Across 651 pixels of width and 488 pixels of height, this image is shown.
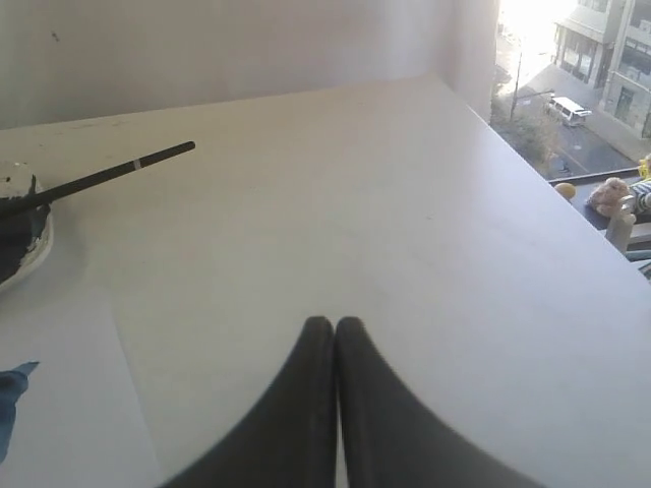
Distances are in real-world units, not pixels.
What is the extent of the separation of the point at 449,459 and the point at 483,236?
0.36 m

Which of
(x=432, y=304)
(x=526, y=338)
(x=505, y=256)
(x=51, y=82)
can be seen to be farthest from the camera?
(x=51, y=82)

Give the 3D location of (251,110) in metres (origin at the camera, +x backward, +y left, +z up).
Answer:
(-0.668, 0.097, 0.149)

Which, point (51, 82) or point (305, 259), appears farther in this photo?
point (51, 82)

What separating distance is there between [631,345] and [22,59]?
31.49 inches

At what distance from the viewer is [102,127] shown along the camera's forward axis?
0.66m

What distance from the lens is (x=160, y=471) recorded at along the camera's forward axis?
0.27 metres

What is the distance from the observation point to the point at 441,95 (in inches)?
25.79

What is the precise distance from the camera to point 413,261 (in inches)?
15.34

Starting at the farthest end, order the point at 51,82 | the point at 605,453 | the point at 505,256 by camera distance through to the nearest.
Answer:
the point at 51,82
the point at 505,256
the point at 605,453

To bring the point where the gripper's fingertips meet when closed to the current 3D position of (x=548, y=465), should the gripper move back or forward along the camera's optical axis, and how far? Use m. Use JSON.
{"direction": "forward", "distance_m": 0.134}

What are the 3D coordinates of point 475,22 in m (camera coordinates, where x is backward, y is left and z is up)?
(-0.772, -0.231, 0.305)

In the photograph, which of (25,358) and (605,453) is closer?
(605,453)

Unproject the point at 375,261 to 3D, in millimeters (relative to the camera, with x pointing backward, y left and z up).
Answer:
(-393, -40, -31)

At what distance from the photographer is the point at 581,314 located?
13.11 inches

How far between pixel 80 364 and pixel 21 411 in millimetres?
41

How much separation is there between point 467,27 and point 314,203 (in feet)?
1.55

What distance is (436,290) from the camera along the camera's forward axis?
36.2 cm

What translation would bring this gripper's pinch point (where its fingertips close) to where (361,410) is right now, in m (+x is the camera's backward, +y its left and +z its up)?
(0.041, -0.004, 0.004)

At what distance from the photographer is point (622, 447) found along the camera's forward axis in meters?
0.26

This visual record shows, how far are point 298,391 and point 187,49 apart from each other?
2.425 feet

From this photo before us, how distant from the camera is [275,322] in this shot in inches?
13.73

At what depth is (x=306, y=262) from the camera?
1.310 ft

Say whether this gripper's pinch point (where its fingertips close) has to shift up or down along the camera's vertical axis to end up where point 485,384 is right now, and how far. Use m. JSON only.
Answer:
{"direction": "down", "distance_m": 0.062}

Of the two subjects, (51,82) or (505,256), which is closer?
(505,256)

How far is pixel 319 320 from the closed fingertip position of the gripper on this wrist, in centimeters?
23.0

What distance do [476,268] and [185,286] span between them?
0.729ft
